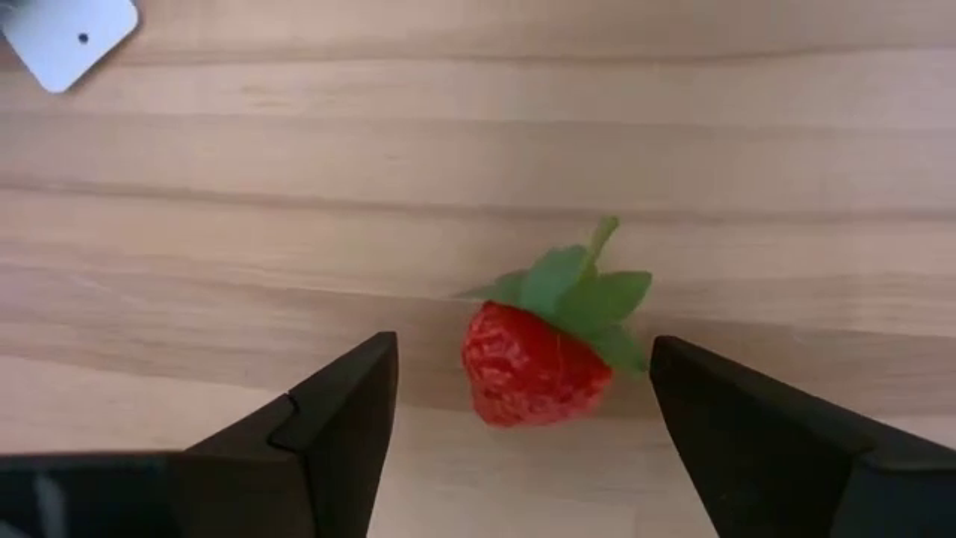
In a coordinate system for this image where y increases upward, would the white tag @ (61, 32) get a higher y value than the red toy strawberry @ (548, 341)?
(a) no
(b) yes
b
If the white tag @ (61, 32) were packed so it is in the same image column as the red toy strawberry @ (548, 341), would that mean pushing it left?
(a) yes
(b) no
b
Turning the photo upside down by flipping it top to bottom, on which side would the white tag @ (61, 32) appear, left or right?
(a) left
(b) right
a
